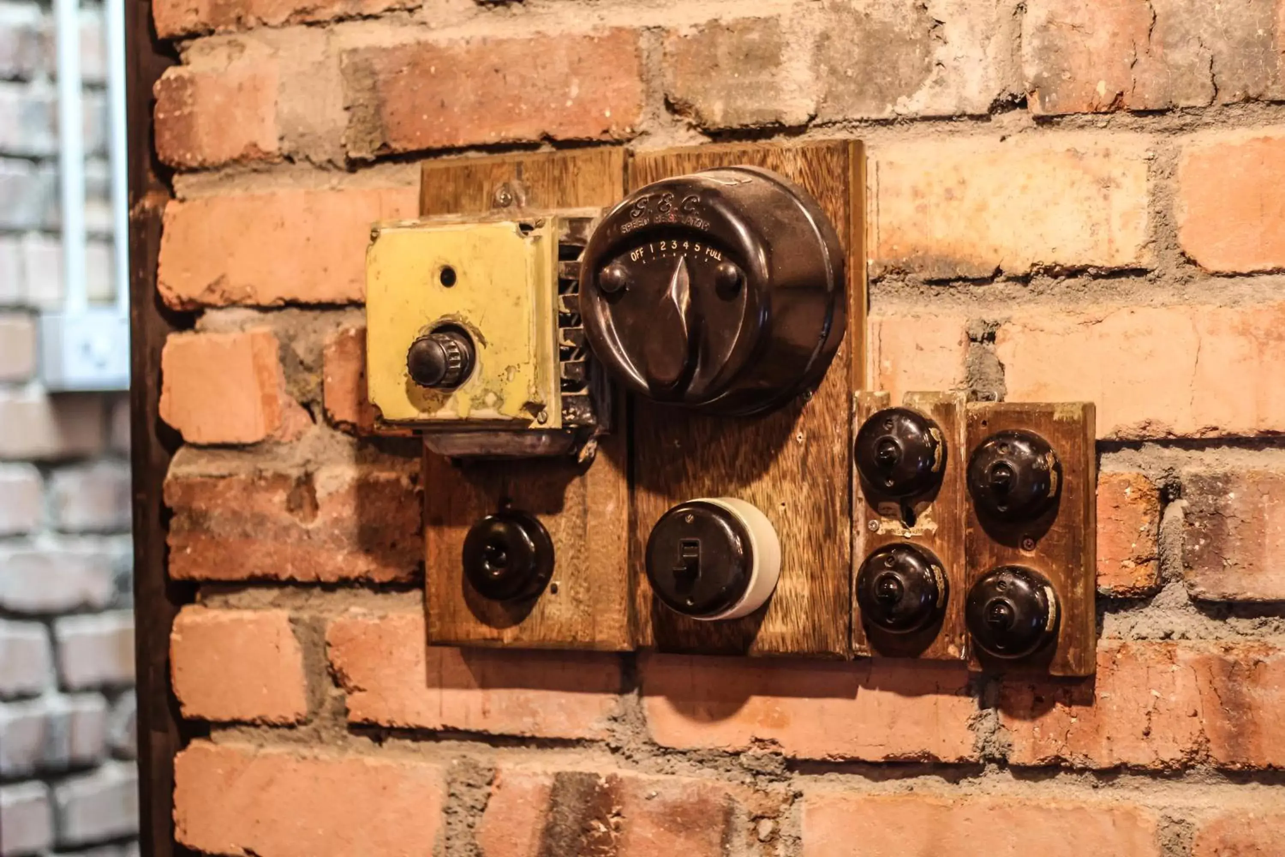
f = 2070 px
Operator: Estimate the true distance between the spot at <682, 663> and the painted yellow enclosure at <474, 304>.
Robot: 0.9 ft or so.
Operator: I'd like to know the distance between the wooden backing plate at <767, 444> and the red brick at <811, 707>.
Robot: Looks like 0.6 ft.
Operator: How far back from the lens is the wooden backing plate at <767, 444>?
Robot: The wooden backing plate at <767, 444> sits about 4.3 ft away.
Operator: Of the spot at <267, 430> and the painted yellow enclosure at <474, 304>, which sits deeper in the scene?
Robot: The spot at <267, 430> is deeper.
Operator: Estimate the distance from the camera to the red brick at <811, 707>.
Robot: About 4.4 ft from the camera.
